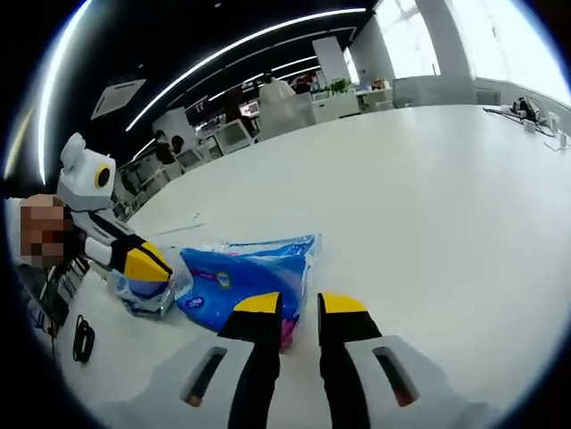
Q1. If I'm looking through this camera, how far away is the surface at 433,244 in meters?
A1. 0.13 metres

Q2. What's the camera's distance to the surface at 191,61 in meters?
A2. 2.51 metres

Q3. For this photo, is the surface at 184,147 or the surface at 392,101 closer to the camera?
A3. The surface at 392,101

Q4. Let me know the depth of the surface at 188,153. Report lengths in meters.
A4. 2.49 metres

Q5. Please compare the surface at 174,79 and the surface at 346,273 and say which is nearer to the camera.
A5. The surface at 346,273

Q6. I want to know how far the surface at 184,147 is from the surface at 392,101. Report lengths in meters.
A6. 3.14 metres

Q7. Find the real distance, not the image one, between the surface at 174,79 and the surface at 433,244. Report lengths in meters.
A7. 4.81 metres

